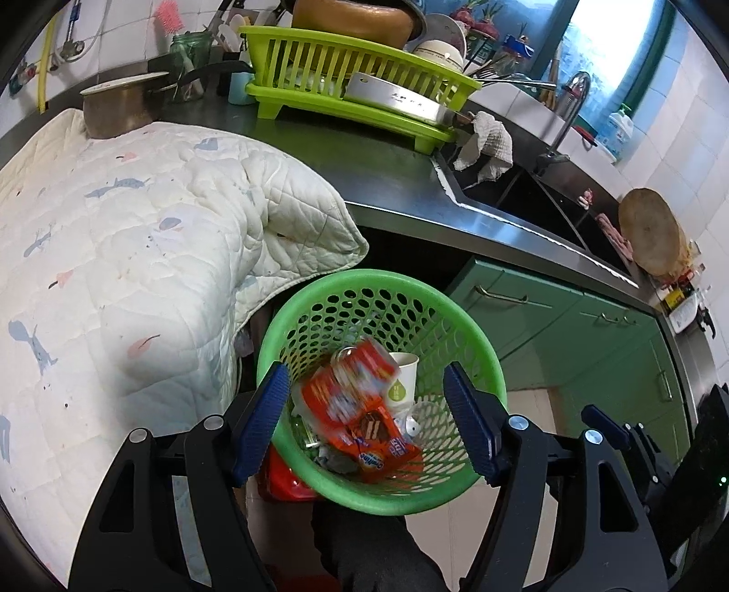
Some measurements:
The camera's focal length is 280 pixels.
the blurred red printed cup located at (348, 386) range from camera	0.320 m
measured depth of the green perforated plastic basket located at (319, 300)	0.313 m
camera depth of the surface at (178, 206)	0.219 m
